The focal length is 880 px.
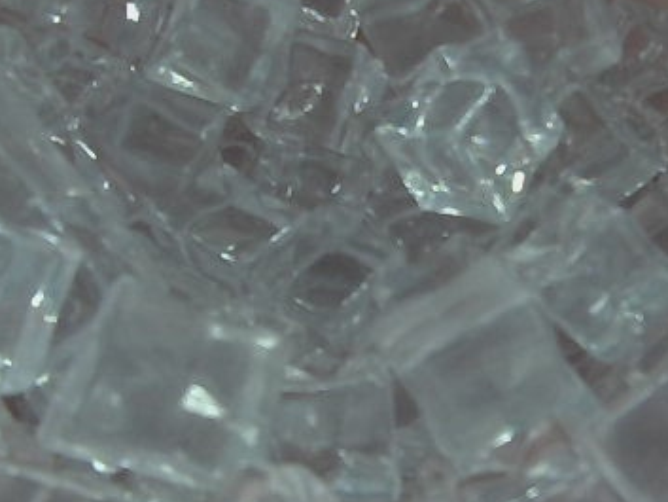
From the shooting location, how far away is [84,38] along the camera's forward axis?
0.17 meters

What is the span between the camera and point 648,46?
0.570 feet

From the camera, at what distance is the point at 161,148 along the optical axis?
0.560 ft

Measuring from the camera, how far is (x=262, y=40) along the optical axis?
0.18 m

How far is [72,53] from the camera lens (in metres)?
0.17

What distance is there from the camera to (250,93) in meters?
0.17

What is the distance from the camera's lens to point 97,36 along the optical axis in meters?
0.18

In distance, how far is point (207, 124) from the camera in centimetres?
17.2

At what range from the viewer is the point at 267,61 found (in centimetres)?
17.6
